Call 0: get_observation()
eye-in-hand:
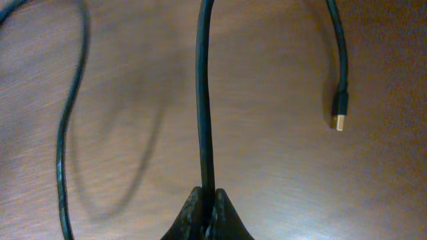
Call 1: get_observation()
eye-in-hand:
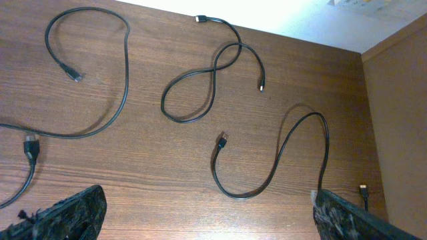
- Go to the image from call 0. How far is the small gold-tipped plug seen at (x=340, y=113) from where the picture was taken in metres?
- 0.182 m
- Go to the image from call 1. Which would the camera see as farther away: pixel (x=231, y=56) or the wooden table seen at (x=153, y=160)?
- pixel (x=231, y=56)
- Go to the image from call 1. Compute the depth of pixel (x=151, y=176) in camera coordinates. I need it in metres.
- 0.422 m
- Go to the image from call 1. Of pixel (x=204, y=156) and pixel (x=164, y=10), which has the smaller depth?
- pixel (x=204, y=156)
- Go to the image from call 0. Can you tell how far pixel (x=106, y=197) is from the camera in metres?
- 0.199 m
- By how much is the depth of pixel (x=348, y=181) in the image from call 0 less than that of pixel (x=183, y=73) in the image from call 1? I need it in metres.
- 0.316 m
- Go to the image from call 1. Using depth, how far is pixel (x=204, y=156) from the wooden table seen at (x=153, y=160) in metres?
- 0.105 m
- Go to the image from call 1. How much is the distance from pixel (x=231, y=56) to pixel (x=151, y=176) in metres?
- 0.338 m
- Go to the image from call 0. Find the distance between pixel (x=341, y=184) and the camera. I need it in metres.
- 0.182 m
